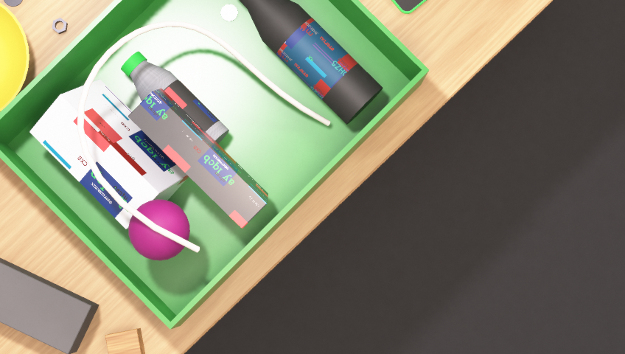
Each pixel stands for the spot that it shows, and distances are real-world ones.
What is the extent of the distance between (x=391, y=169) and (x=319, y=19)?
2.149 ft

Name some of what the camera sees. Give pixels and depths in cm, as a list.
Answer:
- box (108,149): 154.7 cm

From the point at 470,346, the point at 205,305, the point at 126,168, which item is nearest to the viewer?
the point at 126,168

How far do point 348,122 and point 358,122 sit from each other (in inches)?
1.26

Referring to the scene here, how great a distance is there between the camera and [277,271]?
227.8 cm

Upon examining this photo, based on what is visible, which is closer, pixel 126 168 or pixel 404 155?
pixel 126 168

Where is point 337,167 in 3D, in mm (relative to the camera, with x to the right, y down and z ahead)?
(28, -11, 1627)

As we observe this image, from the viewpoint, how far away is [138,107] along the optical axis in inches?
59.51

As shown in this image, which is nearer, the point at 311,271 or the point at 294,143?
the point at 294,143

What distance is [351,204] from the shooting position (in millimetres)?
2287

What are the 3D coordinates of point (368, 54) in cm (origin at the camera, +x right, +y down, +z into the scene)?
(6.7, -14.4, 166.8)

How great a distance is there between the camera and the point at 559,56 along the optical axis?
2.305 m

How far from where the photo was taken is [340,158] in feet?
5.058

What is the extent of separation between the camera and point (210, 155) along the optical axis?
1517 millimetres

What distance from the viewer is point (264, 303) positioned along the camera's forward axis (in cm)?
227.4

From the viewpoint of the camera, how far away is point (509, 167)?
7.519 feet

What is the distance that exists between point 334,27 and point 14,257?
463mm

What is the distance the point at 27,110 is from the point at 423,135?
85.4 centimetres
